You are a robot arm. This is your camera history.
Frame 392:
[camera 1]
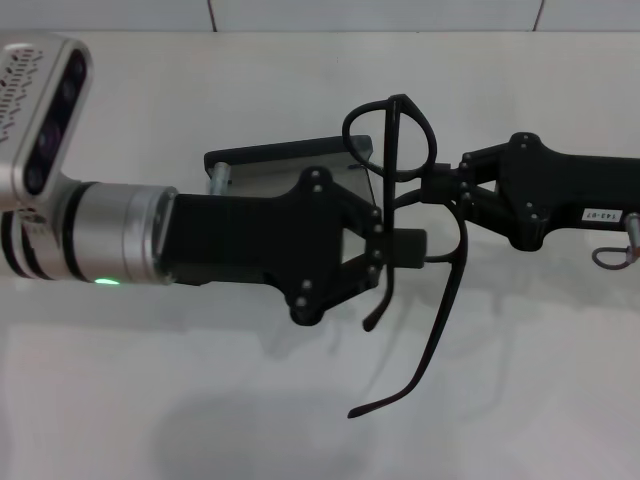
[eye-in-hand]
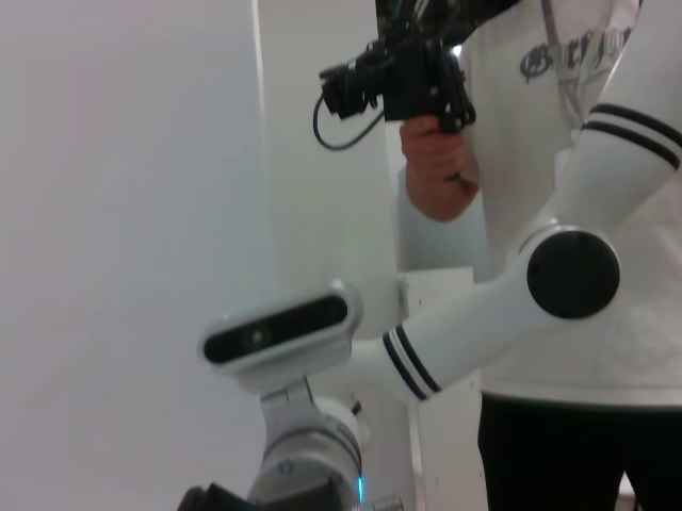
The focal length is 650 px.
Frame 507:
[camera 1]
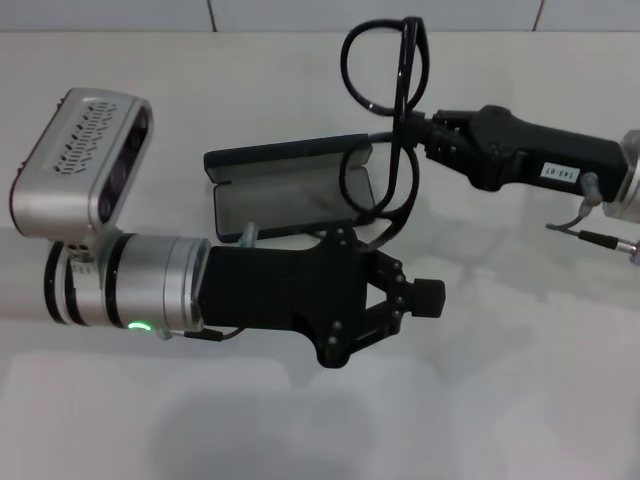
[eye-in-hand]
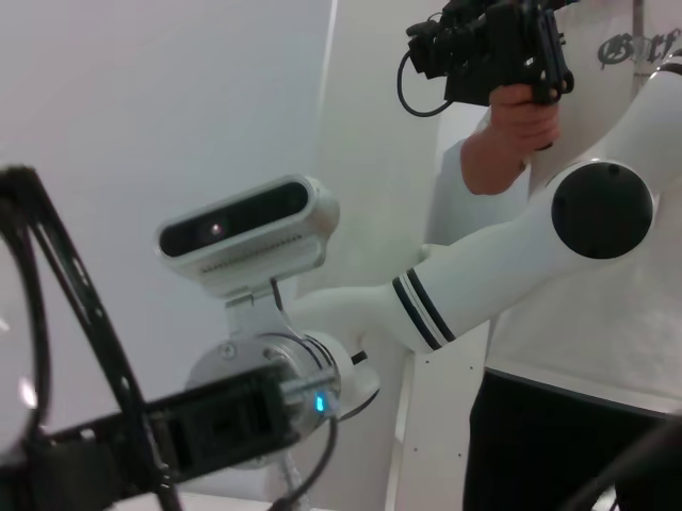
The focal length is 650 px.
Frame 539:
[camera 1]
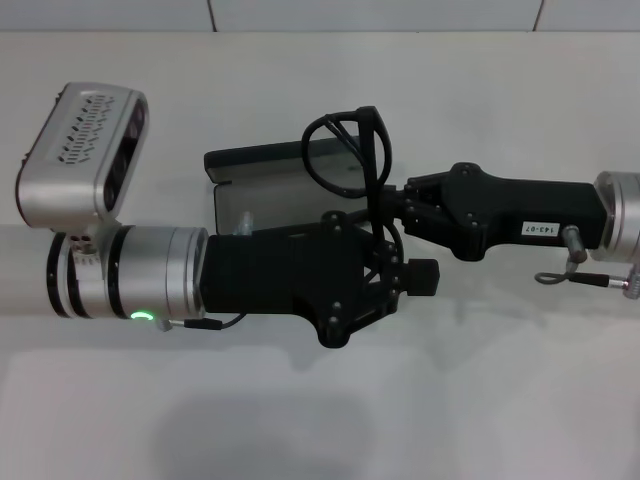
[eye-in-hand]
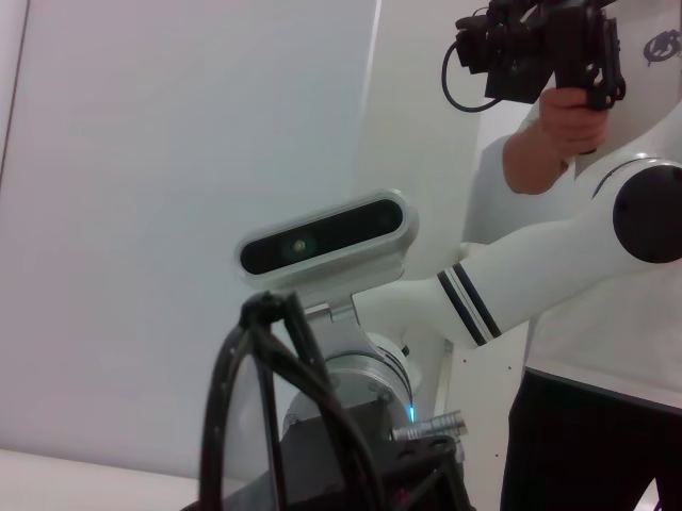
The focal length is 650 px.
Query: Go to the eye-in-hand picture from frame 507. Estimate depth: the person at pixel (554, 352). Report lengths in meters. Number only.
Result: 0.911
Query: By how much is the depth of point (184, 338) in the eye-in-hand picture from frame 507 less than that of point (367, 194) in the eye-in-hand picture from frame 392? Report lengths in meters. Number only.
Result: 1.182
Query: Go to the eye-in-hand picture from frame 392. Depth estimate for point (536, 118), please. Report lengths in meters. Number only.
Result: 0.997
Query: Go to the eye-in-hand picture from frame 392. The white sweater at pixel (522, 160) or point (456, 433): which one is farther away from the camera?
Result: point (456, 433)
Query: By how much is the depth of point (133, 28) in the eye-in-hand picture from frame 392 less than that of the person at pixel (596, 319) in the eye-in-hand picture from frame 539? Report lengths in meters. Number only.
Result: 0.155
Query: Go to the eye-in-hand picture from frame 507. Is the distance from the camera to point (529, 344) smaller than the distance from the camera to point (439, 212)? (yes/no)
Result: yes
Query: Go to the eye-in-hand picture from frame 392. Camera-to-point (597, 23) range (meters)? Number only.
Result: 0.955
